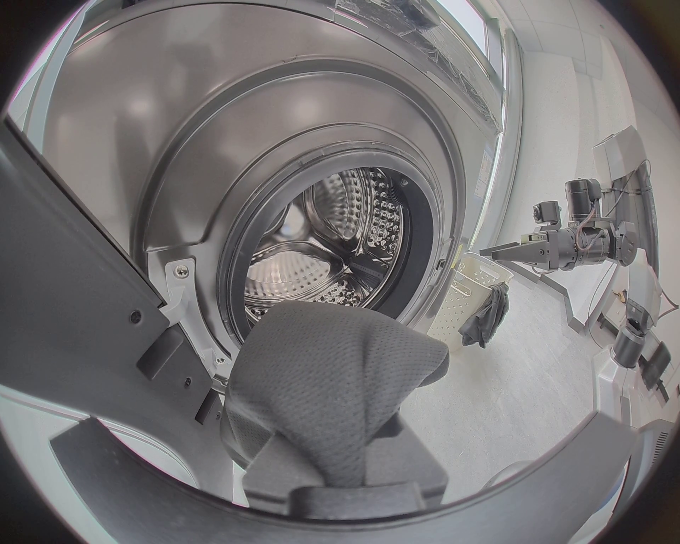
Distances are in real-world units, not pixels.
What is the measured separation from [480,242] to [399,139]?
2.13 metres

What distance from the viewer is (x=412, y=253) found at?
0.31 metres

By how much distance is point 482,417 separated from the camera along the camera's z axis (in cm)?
43.7

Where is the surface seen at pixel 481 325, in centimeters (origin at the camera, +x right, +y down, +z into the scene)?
(47.5, 18.5, 51.4)

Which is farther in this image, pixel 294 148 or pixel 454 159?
pixel 454 159

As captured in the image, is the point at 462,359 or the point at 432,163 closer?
the point at 432,163

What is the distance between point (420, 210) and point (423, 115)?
5.03 inches

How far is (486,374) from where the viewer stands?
604 millimetres

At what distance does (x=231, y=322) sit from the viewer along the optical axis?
152 millimetres

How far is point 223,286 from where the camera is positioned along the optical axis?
5.27 inches

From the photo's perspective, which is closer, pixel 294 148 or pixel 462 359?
pixel 294 148

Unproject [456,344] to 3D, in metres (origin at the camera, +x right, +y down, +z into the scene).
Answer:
(0.474, 0.302, 0.641)

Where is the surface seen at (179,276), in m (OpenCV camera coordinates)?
(-0.120, 0.005, 0.111)

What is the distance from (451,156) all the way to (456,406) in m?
0.75

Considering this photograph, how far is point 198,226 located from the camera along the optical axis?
10.7 centimetres

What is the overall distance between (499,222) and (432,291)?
77.94 inches

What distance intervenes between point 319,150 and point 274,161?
3.5 centimetres

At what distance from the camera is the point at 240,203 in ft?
0.38

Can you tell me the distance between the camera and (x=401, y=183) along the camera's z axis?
0.21m

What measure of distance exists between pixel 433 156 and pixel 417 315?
0.995 feet

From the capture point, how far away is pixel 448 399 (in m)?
0.52

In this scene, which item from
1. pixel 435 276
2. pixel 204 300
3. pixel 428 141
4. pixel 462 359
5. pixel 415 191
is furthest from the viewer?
pixel 462 359

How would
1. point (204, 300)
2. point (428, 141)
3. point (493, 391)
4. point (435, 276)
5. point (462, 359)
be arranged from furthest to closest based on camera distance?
1. point (462, 359)
2. point (493, 391)
3. point (435, 276)
4. point (428, 141)
5. point (204, 300)
